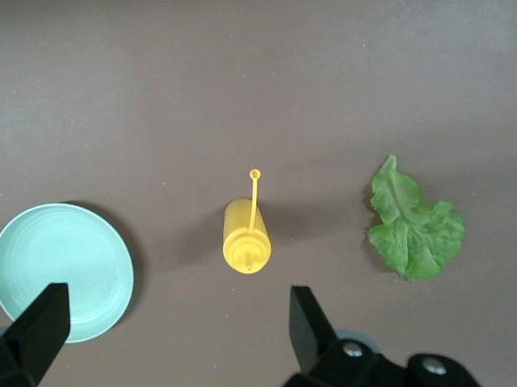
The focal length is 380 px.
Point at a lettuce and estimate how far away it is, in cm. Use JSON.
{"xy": [413, 233], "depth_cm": 49.5}
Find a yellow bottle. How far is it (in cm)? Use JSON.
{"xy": [245, 244], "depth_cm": 36.7}
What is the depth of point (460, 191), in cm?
49.9
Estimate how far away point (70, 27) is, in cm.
50.0
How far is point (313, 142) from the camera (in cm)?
50.1
